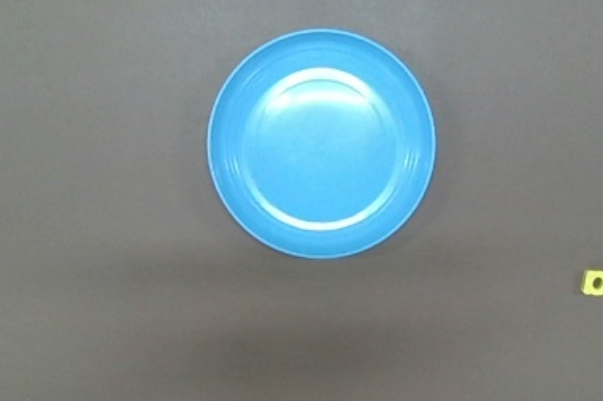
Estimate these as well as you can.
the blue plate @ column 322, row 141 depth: 55 cm.
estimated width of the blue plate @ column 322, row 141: 20 cm.
